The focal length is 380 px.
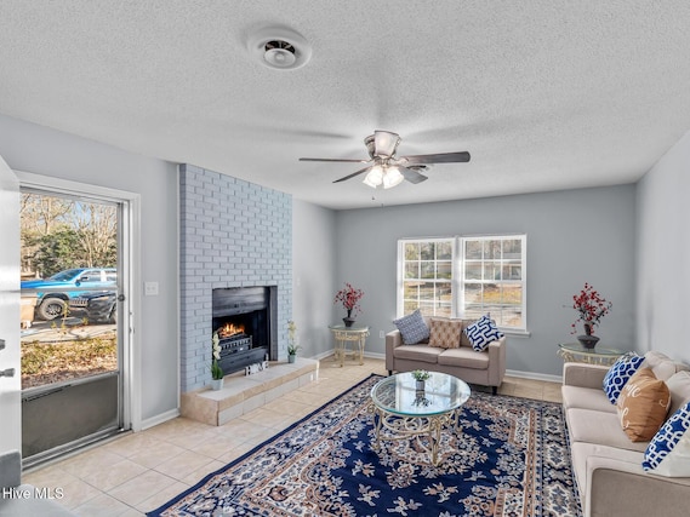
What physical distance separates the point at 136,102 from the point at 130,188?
49.0 inches

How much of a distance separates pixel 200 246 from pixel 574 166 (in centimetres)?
385

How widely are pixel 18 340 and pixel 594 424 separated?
3.77 m

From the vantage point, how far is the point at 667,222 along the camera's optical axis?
10.9 feet

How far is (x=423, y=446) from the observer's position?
305 centimetres

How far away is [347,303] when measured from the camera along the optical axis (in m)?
5.98

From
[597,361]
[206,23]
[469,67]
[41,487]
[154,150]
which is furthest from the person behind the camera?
[597,361]

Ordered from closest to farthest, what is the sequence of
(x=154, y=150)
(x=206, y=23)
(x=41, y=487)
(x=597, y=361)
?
1. (x=206, y=23)
2. (x=41, y=487)
3. (x=154, y=150)
4. (x=597, y=361)

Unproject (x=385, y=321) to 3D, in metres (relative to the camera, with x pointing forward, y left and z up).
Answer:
(6.15, -0.64, -1.02)

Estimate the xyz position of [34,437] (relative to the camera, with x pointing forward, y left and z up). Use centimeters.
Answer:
(303, 251, -145)

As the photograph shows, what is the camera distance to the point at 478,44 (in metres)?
1.75

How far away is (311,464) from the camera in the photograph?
2779 millimetres

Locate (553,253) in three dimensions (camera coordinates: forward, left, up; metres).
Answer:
(4.99, -2.72, 0.06)

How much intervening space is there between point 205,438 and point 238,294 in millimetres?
1666

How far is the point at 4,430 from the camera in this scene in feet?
6.87

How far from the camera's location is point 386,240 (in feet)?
20.2

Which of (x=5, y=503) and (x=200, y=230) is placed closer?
(x=5, y=503)

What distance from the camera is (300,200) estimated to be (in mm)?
5680

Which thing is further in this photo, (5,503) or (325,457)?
(325,457)

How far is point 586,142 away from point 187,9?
3025 mm

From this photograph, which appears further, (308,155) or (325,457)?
(308,155)

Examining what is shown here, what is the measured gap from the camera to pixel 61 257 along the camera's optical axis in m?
3.03

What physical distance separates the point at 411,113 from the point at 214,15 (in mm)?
1352
